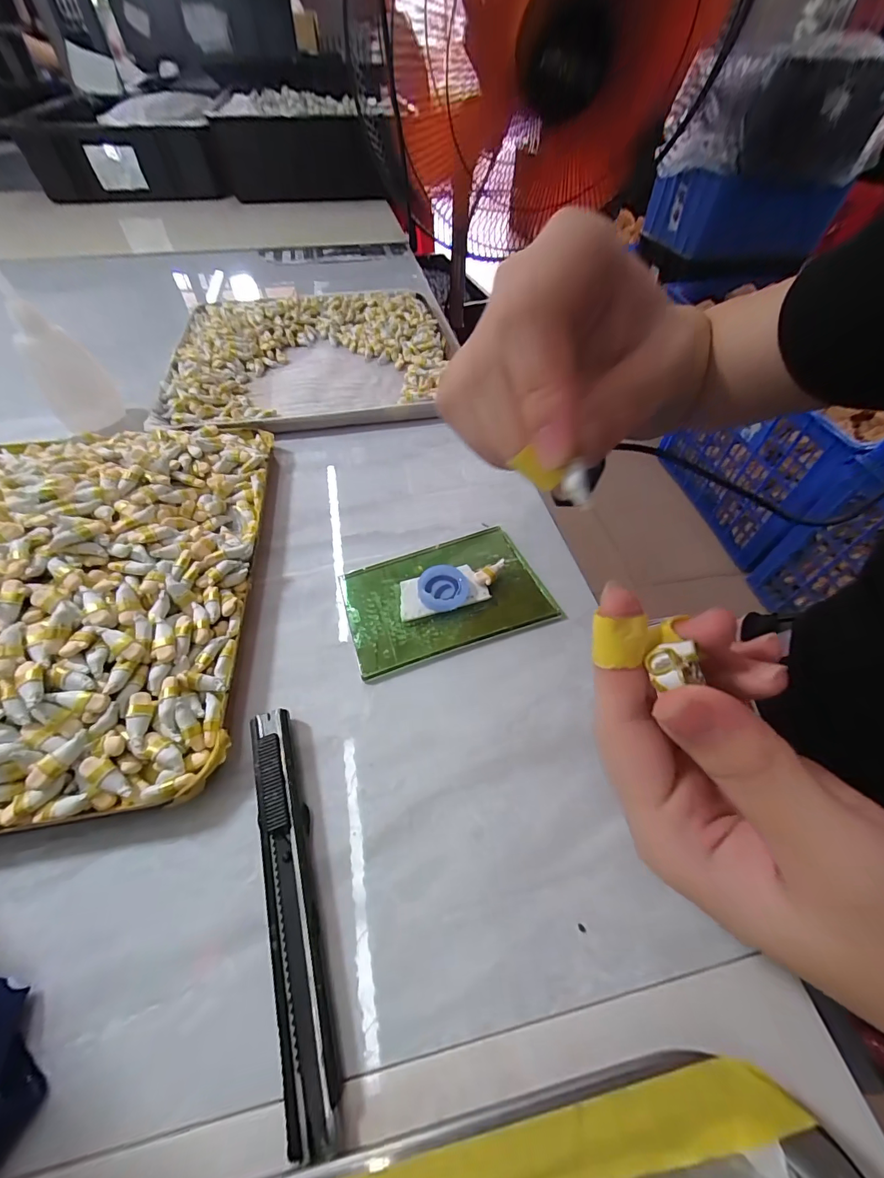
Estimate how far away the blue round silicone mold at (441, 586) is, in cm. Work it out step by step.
Edges: (417, 591), (472, 591)
Actual span parallel to the image plane ≈ 2.9 cm
Apparent span = 472 − 417 = 55 px
Focal length ≈ 410 px
Depth = focal length × actual span ÷ apparent span = 410 × 2.9 ÷ 55 = 21.6 cm
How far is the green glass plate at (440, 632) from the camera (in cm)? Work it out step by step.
Edges: (349, 631), (533, 571)
Actual span parallel to the image plane ≈ 10.4 cm
Apparent span = √((533 − 349)² + (631 − 571)²) = 194 px
Depth = focal length × actual span ÷ apparent span = 410 × 10.4 ÷ 194 = 22.0 cm
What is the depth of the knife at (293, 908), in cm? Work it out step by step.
Edges: (278, 710), (320, 1161)
Actual span parallel to the image plane ≈ 15.8 cm
Apparent span = √((320 − 278)² + (1161 − 710)²) = 453 px
Depth = focal length × actual span ÷ apparent span = 410 × 15.8 ÷ 453 = 14.3 cm
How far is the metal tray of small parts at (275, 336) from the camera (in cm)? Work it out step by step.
Edges: (166, 372), (448, 354)
Actual span parallel to the image plane ≈ 26.0 cm
Apparent span = √((448 − 166)² + (372 − 354)²) = 283 px
Depth = focal length × actual span ÷ apparent span = 410 × 26.0 ÷ 283 = 37.7 cm
